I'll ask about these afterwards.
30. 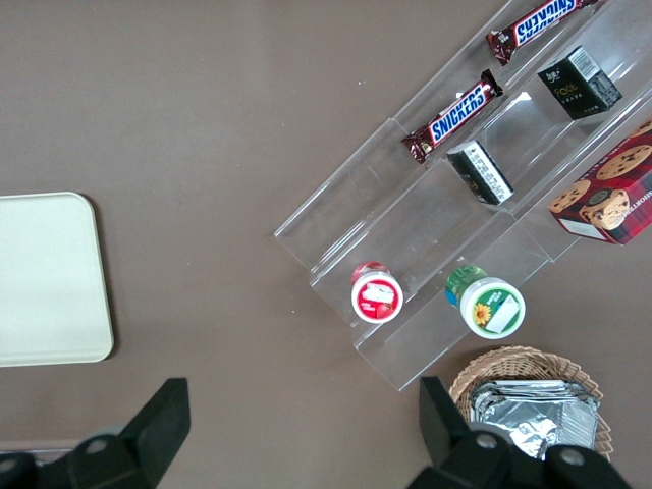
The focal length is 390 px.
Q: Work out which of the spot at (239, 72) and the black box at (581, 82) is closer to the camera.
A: The black box at (581, 82)
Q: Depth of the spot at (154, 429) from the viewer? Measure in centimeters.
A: Approximately 11.1 centimeters
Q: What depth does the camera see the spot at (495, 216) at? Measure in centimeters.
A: Approximately 43.3 centimeters
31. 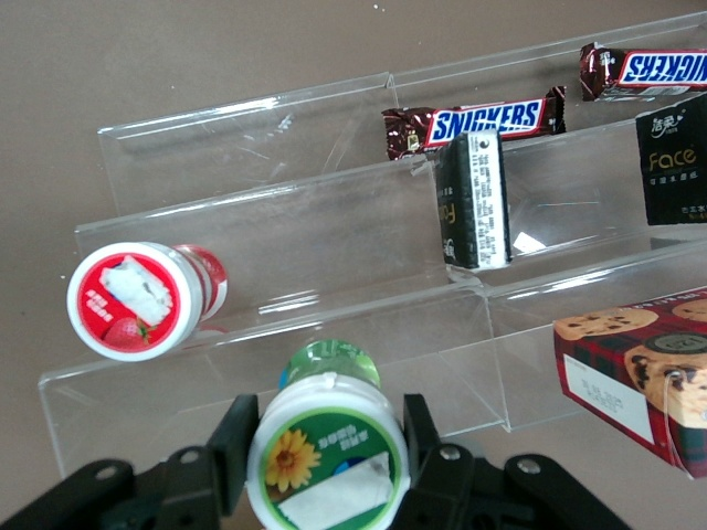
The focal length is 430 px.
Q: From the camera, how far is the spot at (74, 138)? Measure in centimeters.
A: Approximately 34.8 centimeters
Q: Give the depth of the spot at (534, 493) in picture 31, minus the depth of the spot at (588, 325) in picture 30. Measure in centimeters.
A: -50.4 centimeters
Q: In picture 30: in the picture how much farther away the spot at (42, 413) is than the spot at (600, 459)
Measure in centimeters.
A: Approximately 55.0 centimeters
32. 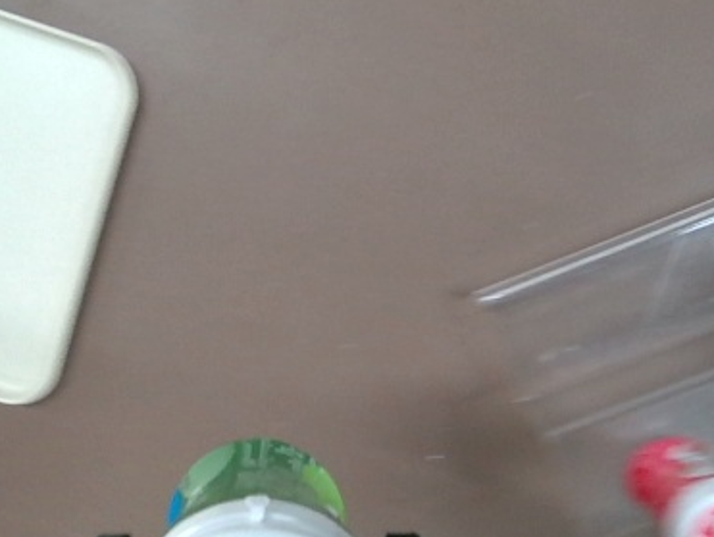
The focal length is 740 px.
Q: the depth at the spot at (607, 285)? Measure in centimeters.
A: Approximately 54.1 centimeters
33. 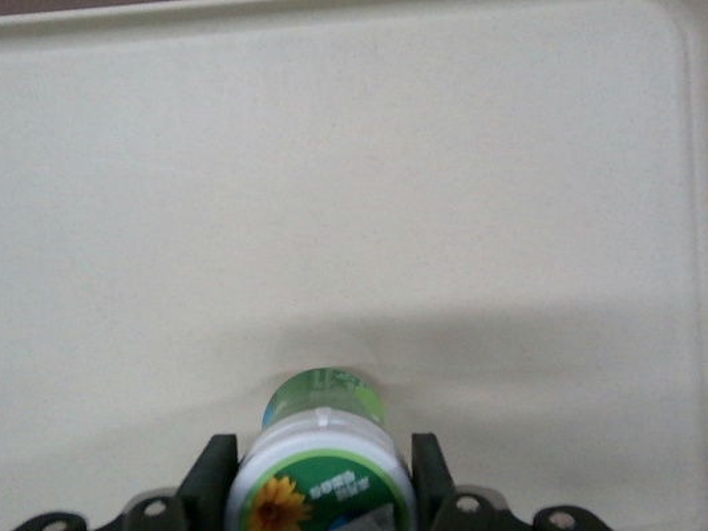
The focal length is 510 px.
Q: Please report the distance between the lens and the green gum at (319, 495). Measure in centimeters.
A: Approximately 13.4 centimeters
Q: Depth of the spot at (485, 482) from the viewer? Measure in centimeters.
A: Approximately 22.9 centimeters
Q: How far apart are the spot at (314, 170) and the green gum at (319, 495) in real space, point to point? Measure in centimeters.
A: Approximately 13.3 centimeters
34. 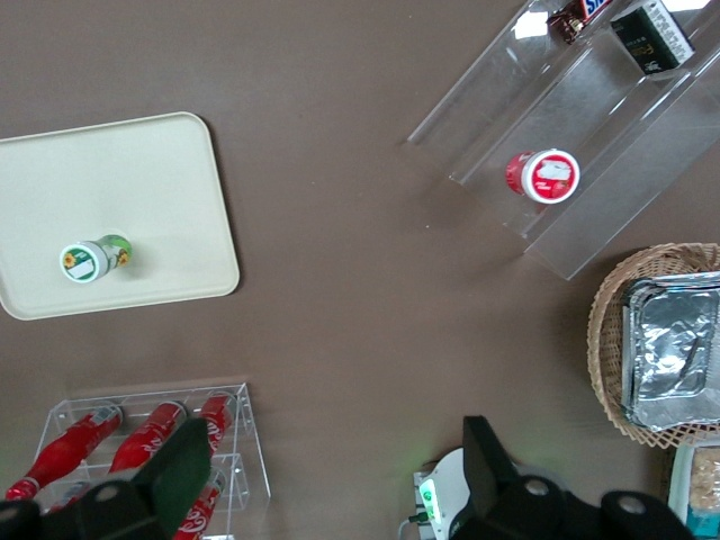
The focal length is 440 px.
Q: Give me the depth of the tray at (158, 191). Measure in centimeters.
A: Approximately 62.5 centimeters
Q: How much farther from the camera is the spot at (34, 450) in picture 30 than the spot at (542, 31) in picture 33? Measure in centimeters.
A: 42.9 centimeters
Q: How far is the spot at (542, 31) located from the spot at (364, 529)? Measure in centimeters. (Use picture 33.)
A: Approximately 20.6 centimeters
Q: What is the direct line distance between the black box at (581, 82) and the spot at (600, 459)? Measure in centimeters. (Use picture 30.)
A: Approximately 43.5 centimeters
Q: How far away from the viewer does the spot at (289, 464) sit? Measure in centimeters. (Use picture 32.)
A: Approximately 19.6 centimeters
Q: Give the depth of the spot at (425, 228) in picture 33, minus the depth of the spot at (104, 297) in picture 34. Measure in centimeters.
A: -44.7 centimeters
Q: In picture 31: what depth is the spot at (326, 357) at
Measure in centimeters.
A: Approximately 19.6 centimeters
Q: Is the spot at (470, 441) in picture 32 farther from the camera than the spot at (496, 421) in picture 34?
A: No
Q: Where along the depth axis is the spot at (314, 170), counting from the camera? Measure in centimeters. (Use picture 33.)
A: Approximately 21.9 centimeters
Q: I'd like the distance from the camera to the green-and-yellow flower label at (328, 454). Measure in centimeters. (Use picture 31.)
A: Approximately 13.4 centimeters
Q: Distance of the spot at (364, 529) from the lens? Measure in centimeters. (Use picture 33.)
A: Approximately 13.5 centimeters
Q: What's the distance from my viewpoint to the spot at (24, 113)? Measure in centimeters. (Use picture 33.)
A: Approximately 21.4 centimeters
